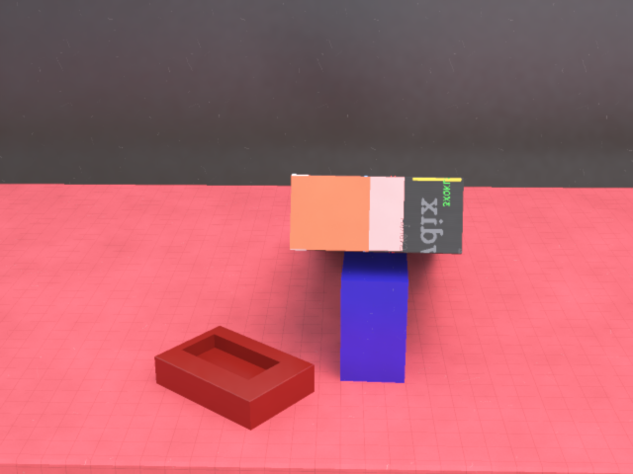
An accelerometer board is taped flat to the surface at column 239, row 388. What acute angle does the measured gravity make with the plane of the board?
90 degrees.
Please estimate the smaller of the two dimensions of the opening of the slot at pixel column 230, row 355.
30 mm.
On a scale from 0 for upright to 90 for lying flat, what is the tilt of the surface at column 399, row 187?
22 degrees.
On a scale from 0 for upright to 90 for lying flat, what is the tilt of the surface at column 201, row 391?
0 degrees.
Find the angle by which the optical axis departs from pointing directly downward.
69 degrees.
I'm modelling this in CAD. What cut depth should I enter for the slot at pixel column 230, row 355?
10 mm.
